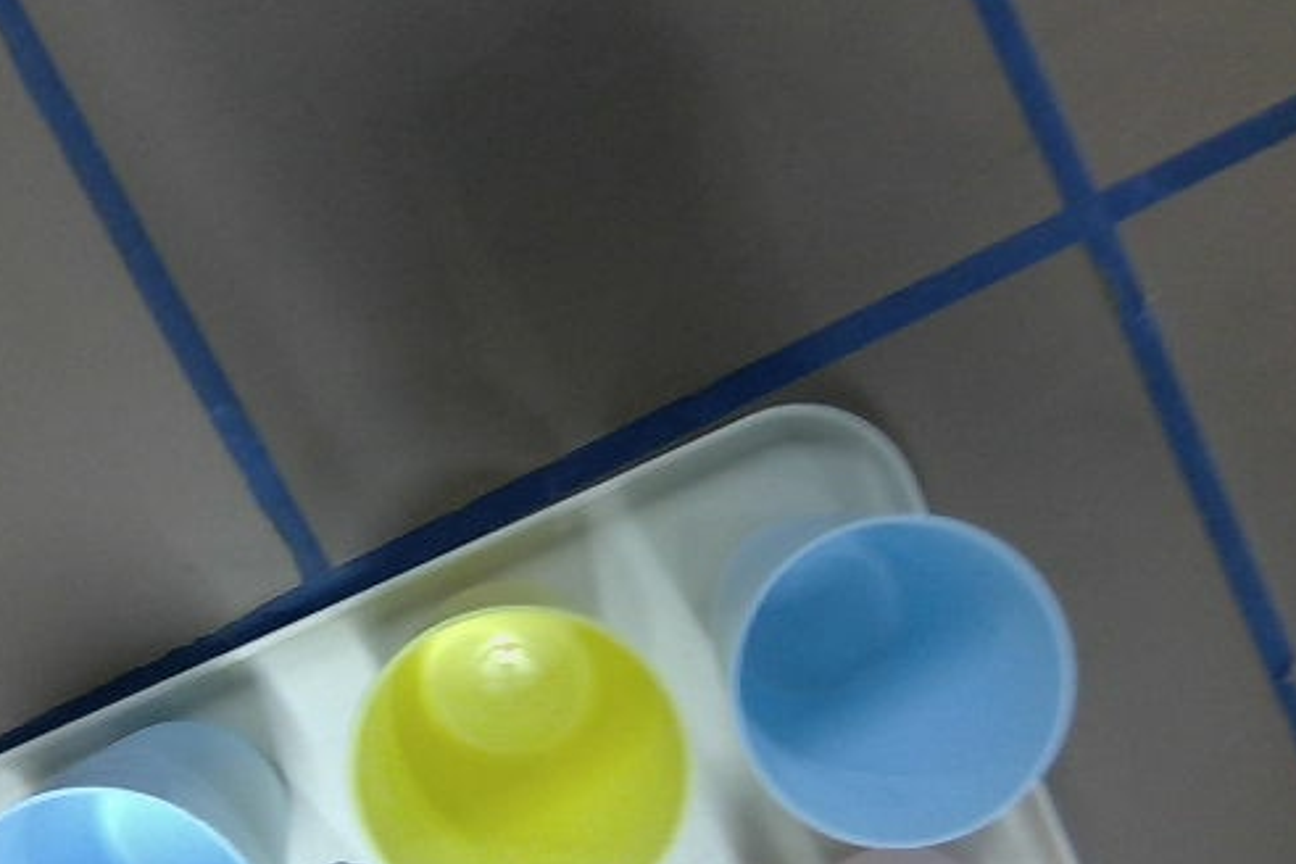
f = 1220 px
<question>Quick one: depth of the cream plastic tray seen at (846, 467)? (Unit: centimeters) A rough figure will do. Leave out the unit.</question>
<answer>34</answer>
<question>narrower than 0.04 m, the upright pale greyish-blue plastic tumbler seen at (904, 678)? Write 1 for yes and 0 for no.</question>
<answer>0</answer>
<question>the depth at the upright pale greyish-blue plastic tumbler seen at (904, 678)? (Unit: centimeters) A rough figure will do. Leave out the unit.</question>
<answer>32</answer>
